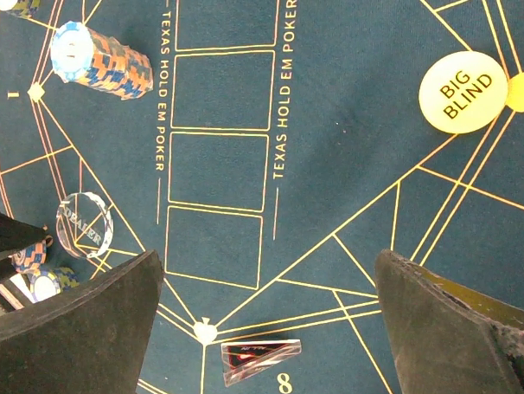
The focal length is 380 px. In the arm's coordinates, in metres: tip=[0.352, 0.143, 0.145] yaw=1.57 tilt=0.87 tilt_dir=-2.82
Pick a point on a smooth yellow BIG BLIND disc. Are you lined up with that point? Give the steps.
Smooth yellow BIG BLIND disc: at (463, 91)
Where the gripper would land if lowered vertically: (334, 225)
Gap right in the image ≈ 0.083 m
Gap up in the image ≈ 0.088 m
Image right, in the arm's axes = (cos(yaw), sin(yaw)) = (cos(1.57), sin(1.57)) = (0.001, 1.000)
Image up, in the arm's axes = (-sin(yaw), cos(yaw)) = (-1.000, 0.001)
Move = gap right × image right + gap up × image up = 0.083 × (0.001, 1.000) + 0.088 × (-1.000, 0.001) = (-0.088, 0.083) m
Target = tip + move = (0.352, 0.143) + (-0.088, 0.083) = (0.264, 0.226) m
Distance to move = √((-0.088)² + 0.083²) = 0.121 m
Lined up (within 0.02 m)? 0.121 ≥ 0.02, so no
